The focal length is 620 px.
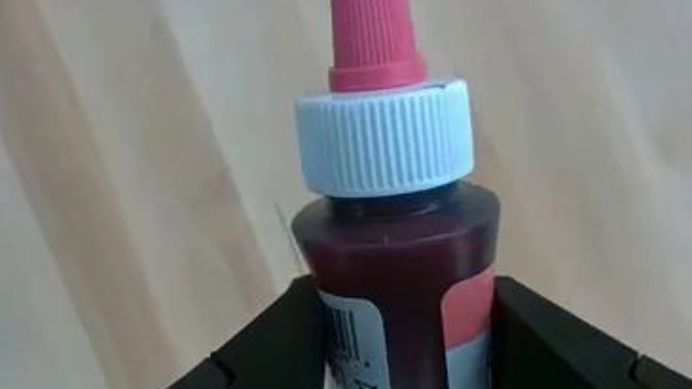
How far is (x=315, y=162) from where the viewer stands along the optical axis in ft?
0.31

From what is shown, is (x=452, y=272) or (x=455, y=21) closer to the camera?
(x=452, y=272)

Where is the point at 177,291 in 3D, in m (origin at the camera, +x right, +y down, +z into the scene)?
(-0.063, 0.036, 0.231)

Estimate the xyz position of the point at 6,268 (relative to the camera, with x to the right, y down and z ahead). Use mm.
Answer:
(-132, 29, 242)

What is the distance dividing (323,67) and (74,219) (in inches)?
4.38

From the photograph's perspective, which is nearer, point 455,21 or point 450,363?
point 450,363

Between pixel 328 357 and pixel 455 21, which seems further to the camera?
pixel 455 21

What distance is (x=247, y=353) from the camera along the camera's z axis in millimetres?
75

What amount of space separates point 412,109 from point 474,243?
0.02 m

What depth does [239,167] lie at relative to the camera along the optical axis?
23.1 cm

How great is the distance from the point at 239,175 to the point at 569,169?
118mm

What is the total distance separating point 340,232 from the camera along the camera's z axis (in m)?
0.09

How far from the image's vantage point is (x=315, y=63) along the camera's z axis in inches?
9.01

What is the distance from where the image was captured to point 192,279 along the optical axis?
0.23 m

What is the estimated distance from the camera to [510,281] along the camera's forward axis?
10.2 cm

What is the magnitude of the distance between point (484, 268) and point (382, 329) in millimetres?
18

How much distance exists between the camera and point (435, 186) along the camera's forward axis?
9.1 centimetres

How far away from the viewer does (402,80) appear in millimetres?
92

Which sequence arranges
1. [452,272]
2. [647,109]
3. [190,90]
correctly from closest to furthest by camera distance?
[452,272]
[647,109]
[190,90]

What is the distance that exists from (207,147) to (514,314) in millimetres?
167

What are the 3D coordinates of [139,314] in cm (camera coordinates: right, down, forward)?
(-7.8, 4.5, 23.3)

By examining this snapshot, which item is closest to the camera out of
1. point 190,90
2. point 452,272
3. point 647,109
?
point 452,272

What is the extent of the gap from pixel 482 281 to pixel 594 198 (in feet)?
0.45
